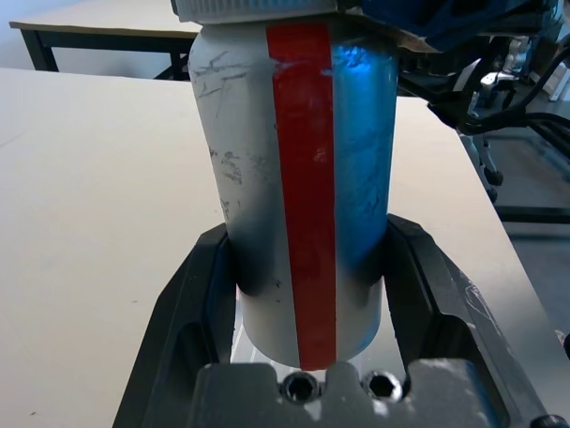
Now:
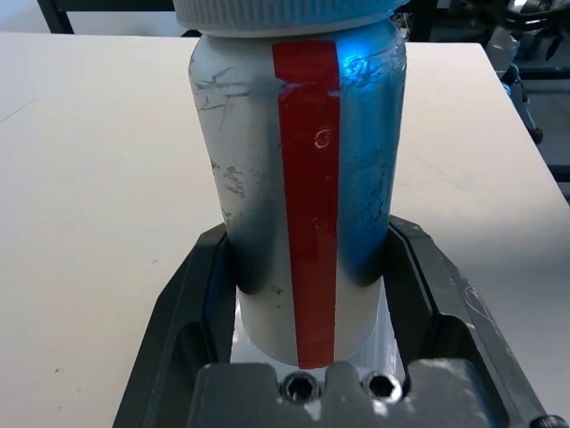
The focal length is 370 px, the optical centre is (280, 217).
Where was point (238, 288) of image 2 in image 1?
on the gripper
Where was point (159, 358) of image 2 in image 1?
on the gripper
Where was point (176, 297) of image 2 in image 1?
on the gripper
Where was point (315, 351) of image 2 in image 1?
on the gripper
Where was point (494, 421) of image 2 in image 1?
on the gripper
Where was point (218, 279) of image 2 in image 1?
on the gripper
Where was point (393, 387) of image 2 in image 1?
on the gripper
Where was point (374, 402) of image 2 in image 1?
on the gripper
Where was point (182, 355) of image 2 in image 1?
on the gripper
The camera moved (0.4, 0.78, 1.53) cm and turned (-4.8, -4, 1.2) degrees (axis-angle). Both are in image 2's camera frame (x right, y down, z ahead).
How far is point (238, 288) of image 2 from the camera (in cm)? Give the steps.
In image 1: it moves with the camera, so can't triangulate
Estimated depth ≈ 11.8 cm
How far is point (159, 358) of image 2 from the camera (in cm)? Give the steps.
In image 1: it moves with the camera, so can't triangulate
Estimated depth ≈ 7.0 cm
